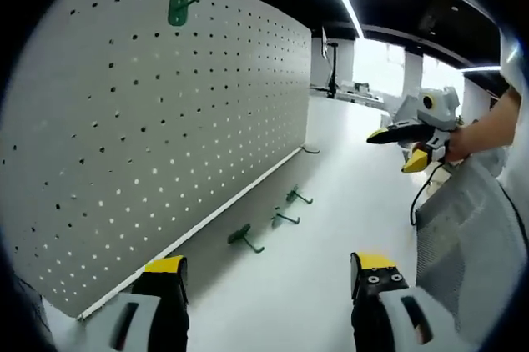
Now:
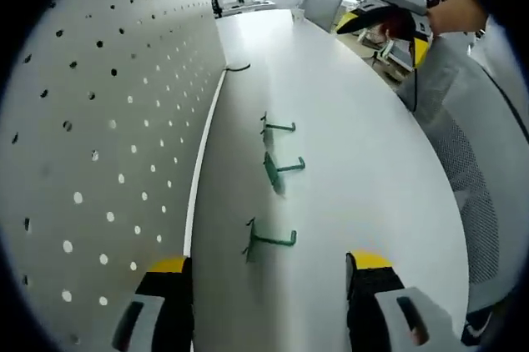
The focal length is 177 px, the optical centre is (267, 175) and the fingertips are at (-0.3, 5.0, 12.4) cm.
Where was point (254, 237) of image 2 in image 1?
[242, 235]
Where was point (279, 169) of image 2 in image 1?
[282, 216]
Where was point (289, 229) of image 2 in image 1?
[261, 245]
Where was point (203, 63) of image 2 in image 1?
[277, 128]
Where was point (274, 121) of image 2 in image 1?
[302, 192]
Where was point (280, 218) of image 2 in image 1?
[262, 237]
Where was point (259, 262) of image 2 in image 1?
[234, 249]
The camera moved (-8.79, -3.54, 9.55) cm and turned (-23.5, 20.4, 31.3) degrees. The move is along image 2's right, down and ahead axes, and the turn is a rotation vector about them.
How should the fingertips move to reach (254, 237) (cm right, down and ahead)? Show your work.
In image 1: (242, 235)
Lens distortion: small
Without the rotation = (242, 235) rotated by (23.5, -20.4, -31.3) degrees = (196, 187)
Disparity in x = 196 − 254 = -58 px
Pixels from centre = 196 − 267 = -71 px
Depth = (focal length × move right − pixels from centre × move ahead) / disparity = (177 × (-8.79) − (-71) × 9.55) / (-58) = (-1555.83 − (-678.05)) / (-58) = -877.78 / (-58) = 15.1 cm
Right of the camera ≈ -1.2 cm
Down from the camera ≈ 5.6 cm
Offset = (right, down, depth) − fingertips = (-1.2, 5.6, 15.1) − (-0.3, 5.0, 12.4) = (-0.9, 0.6, 2.7) cm
Between the fingers? no
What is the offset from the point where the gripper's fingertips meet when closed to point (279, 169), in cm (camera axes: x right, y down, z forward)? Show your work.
In image 1: (282, 216)
Lens distortion: small
Without the rotation = (282, 216) rotated by (23.5, -20.4, -31.3) degrees = (220, 149)
Disparity in x = 220 − 279 = -59 px
Pixels from centre = 220 − 267 = -47 px
Depth = (focal length × move right − pixels from centre × move ahead) / disparity = (177 × (-8.79) − (-47) × 9.55) / (-59) = (-1555.83 − (-448.85)) / (-59) = -1106.98 / (-59) = 18.8 cm
Right of the camera = (x − centre x) × depth / focal length = (279 − 267) × 18.8 / 177 = 1.3 cm
Down from the camera = (y − centre y) × depth / focal length = (169 − 175) × 18.8 / 177 = -0.6 cm
Offset = (right, down, depth) − fingertips = (1.3, -0.6, 18.8) − (-0.3, 5.0, 12.4) = (1.6, -5.6, 6.4) cm
Between the fingers? no
